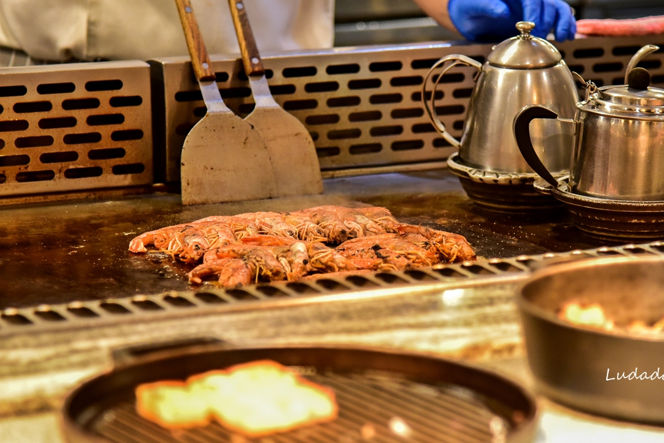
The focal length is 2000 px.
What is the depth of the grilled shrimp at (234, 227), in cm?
207.1
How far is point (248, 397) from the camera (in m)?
1.566
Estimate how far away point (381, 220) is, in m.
2.093
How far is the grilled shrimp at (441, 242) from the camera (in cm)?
200.4
